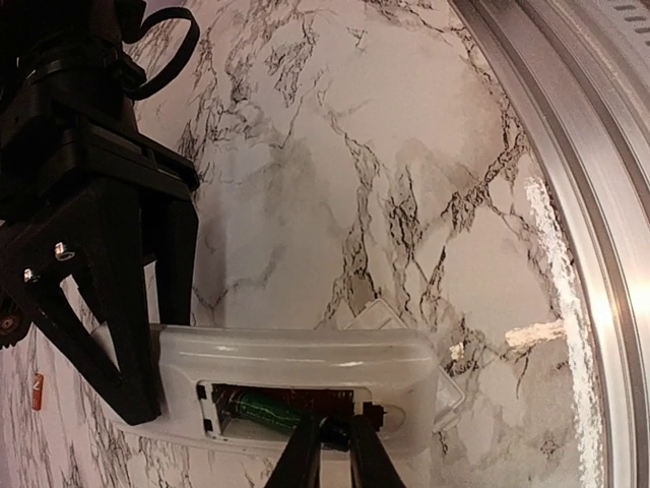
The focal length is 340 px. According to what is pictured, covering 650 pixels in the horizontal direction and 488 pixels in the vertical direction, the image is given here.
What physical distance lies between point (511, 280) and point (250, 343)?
100 millimetres

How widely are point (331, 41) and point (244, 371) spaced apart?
21.0cm

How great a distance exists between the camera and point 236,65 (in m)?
0.244

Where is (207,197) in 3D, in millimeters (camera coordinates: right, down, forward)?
(-79, -34, 209)

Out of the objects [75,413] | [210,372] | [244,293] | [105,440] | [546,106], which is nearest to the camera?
[210,372]

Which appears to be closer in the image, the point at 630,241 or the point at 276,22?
the point at 630,241

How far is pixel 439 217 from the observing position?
14.3cm

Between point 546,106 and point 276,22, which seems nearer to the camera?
point 546,106

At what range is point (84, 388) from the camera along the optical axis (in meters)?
0.224

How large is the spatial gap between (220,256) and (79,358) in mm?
105

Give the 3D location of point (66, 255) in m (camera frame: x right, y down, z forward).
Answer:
(-0.082, 0.001, 0.085)

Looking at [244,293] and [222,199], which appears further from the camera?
[222,199]

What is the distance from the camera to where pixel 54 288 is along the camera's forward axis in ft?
0.315

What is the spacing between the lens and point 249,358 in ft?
0.324

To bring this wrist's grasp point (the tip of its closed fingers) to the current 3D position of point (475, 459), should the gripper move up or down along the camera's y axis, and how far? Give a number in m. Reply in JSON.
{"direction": "down", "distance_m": 0.027}

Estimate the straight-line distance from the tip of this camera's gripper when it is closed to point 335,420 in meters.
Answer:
0.004

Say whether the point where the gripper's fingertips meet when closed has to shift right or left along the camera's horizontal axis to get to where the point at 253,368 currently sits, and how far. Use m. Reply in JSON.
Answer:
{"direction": "left", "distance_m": 0.025}

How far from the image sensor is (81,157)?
7.5cm

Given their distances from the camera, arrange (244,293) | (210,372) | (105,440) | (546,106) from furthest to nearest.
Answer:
(105,440)
(244,293)
(546,106)
(210,372)

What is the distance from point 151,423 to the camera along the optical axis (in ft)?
0.341

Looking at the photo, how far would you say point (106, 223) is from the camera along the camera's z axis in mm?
83

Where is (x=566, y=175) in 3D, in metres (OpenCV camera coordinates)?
(0.101, -0.033, 0.122)

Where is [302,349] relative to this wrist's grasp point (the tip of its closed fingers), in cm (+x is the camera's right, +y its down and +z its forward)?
(-1.0, -2.4, 0.6)

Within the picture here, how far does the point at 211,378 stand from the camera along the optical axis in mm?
99

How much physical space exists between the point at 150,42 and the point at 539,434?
553 mm

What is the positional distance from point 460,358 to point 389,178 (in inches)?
3.41

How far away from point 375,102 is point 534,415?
0.168 meters
